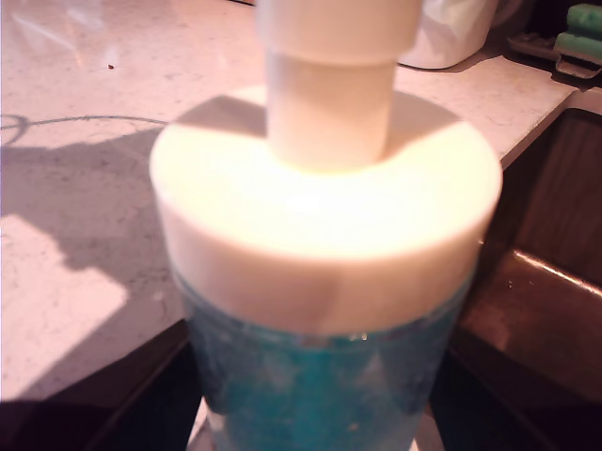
> Out of the surface at column 92, row 82 and the white plunger knob near column 329, row 85, which is closer in?
Of the surface at column 92, row 82 and the white plunger knob near column 329, row 85, the lower depth value goes to the white plunger knob near column 329, row 85.
> Give me the range from the camera to the surface at column 467, row 349. A rough figure will do.
The range from the camera to the surface at column 467, row 349 is 99 mm.
> Where along the depth axis is the surface at column 524, row 392, counting from the camera? A rough figure will do.
The distance between the lens and the surface at column 524, row 392 is 82 mm.
> Tell me how far into the scene the surface at column 373, row 307 sits, measured from the camera. A rough figure will do.
The depth of the surface at column 373, row 307 is 63 mm.
> What distance is there between the white plunger knob near column 329, row 85 and the surface at column 442, row 231? A rough figure will do.
Straight-line distance, the white plunger knob near column 329, row 85 to the surface at column 442, row 231: 27 mm.
> How far into the scene is the surface at column 320, row 304, counting from the camera? A rough figure will do.
The surface at column 320, row 304 appears at a camera distance of 60 mm.
> i need the depth for the surface at column 442, row 231
A rough figure will do.
The camera is separated from the surface at column 442, row 231 by 63 mm.
> Give the depth of the surface at column 409, row 359 relative to the camera. A rough figure will do.
The distance between the lens and the surface at column 409, row 359 is 76 mm.
